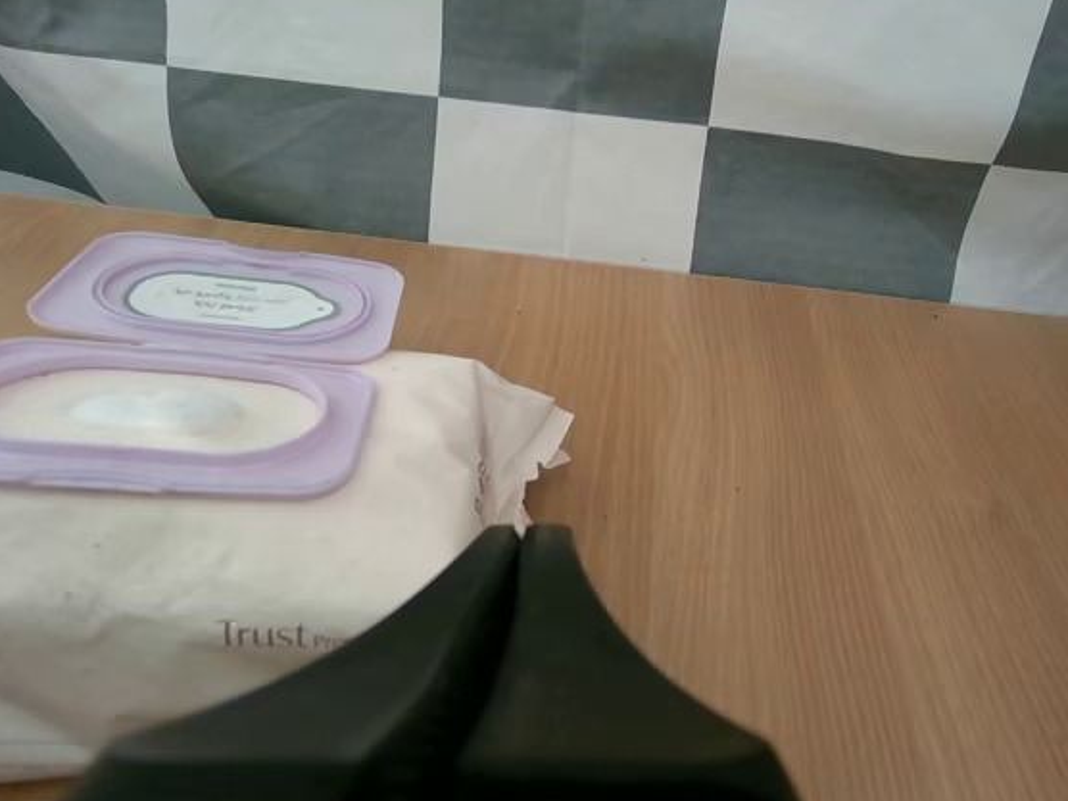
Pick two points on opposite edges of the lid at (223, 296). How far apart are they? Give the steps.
Real size ≈ 11.0 cm
Edges: (57, 275), (394, 319)
Apparent size = √((394 - 57)² + (319 - 275)²) = 340 px
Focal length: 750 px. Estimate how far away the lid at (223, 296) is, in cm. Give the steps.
Depth = focal length · real size / apparent size = 750 · 11.0 / 340 = 24.3 cm
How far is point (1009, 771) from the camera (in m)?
0.22
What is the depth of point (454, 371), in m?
0.25
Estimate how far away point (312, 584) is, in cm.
17.3
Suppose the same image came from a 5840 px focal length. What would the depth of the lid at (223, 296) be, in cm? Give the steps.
Depth = focal length · real size / apparent size = 5840 · 11.0 / 340 = 188.9 cm
